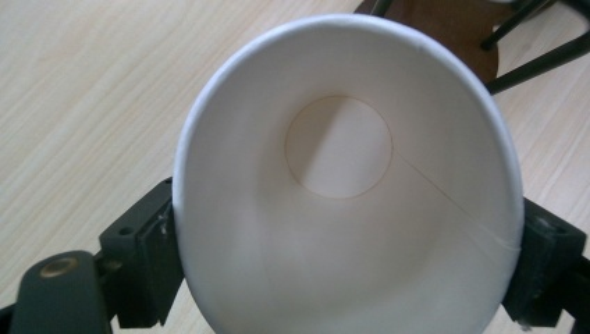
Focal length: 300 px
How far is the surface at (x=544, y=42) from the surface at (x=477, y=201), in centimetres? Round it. 21 cm.
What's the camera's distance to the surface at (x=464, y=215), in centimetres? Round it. 9 cm.
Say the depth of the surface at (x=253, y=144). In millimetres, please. 111 mm.
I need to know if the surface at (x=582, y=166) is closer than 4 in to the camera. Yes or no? No.
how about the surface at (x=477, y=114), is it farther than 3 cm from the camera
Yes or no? Yes.
